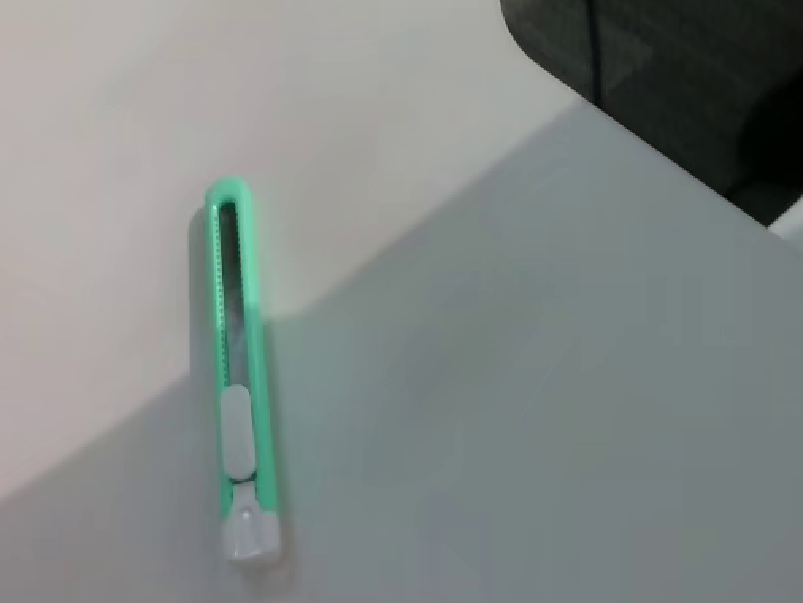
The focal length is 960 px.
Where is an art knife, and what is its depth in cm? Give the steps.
Pixel: (238, 397)
Edge pixels: (215, 373), (267, 369)
Size in the image = √((267 - 215)² + (373 - 369)²) = 52 px
Real size ≈ 1.5 cm
Depth = focal length × real size / size in the image = 960 × 1.5 / 52 = 27.7 cm
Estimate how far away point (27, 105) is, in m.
0.36
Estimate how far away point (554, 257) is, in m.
0.28
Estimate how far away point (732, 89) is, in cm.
91.4
